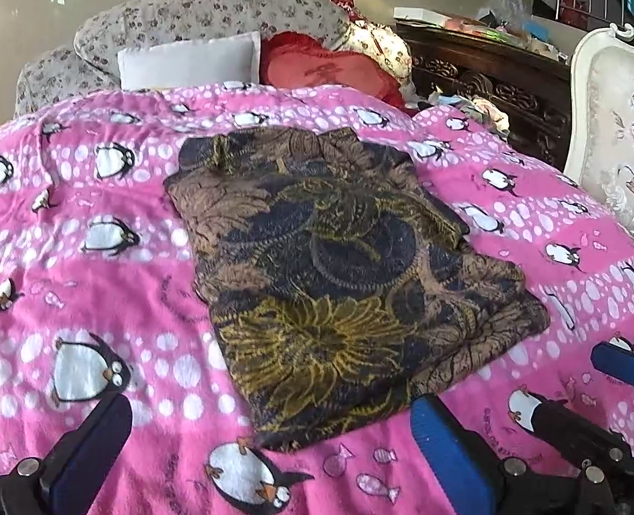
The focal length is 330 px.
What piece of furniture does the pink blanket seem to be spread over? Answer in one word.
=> Bed
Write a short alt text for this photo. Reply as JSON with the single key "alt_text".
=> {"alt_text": "A dark patterned cloth with yellow and brown floral designs lying on a pink penguin blanket, with open gripper jaws in the foreground"}
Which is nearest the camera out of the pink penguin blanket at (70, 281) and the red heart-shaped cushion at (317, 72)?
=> pink penguin blanket
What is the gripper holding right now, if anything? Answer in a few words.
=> Nothing, the jaws are empty
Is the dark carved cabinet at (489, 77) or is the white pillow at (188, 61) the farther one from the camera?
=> dark carved cabinet
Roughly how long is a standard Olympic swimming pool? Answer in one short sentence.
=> An Olympic swimming pool is 50 metres long.
